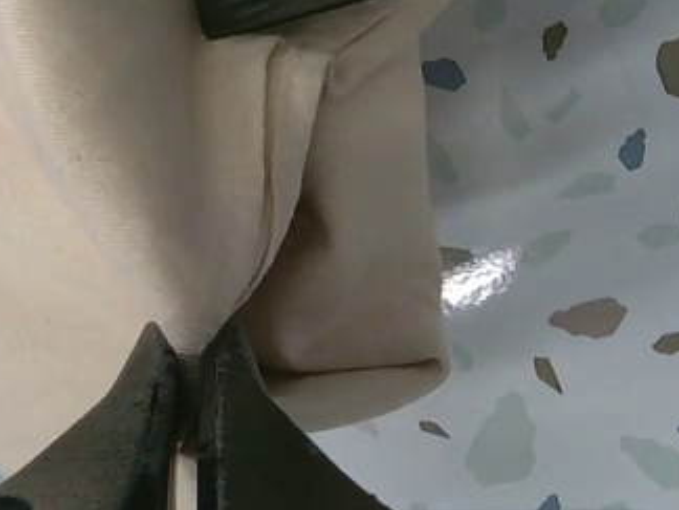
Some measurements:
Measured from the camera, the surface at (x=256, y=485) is 8.1 cm away.
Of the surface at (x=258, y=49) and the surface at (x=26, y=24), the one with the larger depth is the surface at (x=258, y=49).
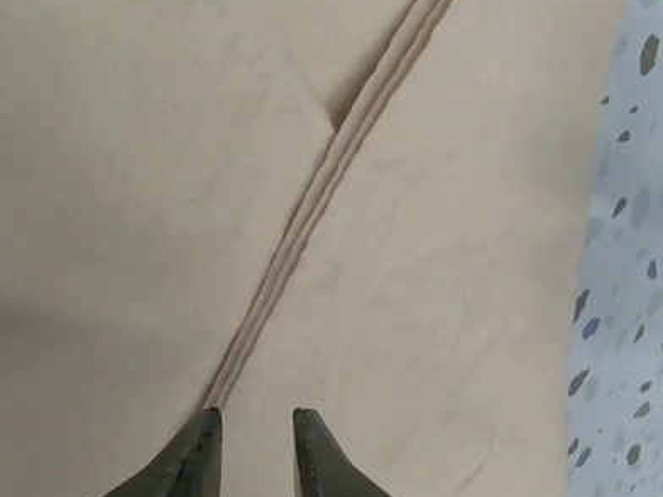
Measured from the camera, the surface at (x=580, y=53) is 30.9 cm away.
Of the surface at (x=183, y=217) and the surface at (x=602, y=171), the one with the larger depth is the surface at (x=602, y=171).
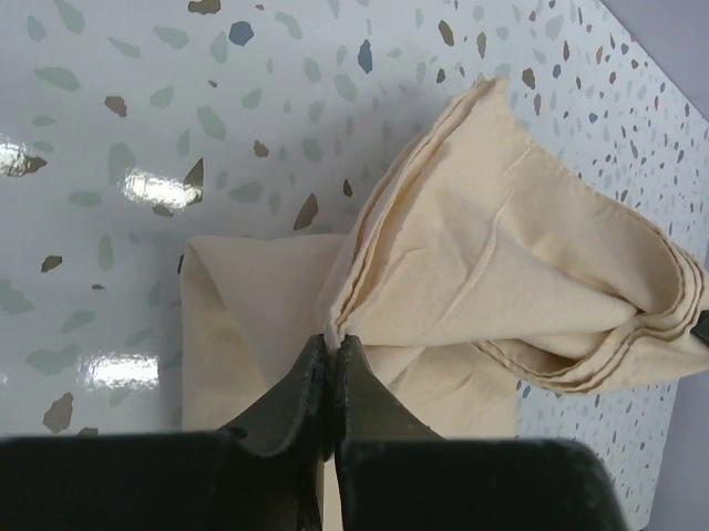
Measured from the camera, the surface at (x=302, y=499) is 5.3 cm away.
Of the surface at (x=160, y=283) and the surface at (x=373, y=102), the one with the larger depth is the surface at (x=373, y=102).
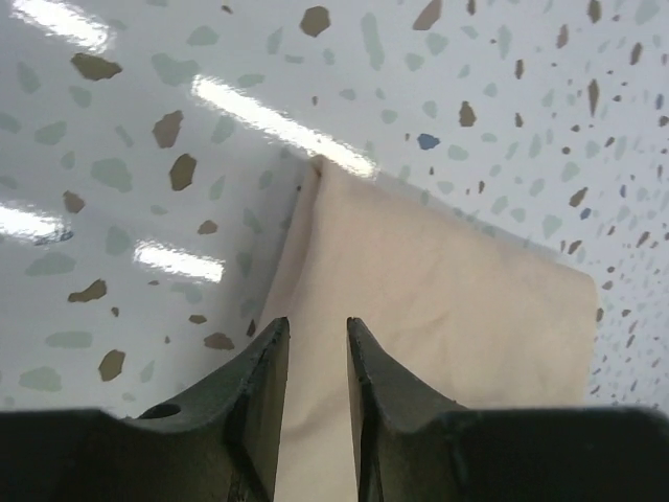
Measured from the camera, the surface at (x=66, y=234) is 20.3 cm away.
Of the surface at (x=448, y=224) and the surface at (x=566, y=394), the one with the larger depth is the surface at (x=566, y=394).
